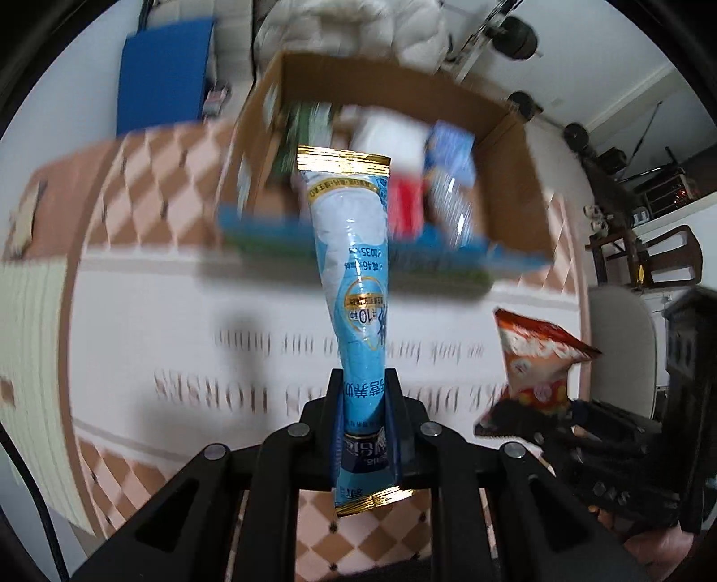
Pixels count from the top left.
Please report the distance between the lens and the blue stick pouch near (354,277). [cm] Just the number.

10.8

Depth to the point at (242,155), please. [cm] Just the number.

23.0

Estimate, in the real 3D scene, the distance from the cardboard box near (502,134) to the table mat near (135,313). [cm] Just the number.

55.6

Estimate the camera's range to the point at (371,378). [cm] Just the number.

10.5

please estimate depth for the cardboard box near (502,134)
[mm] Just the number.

309

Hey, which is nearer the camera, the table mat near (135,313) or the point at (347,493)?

point at (347,493)

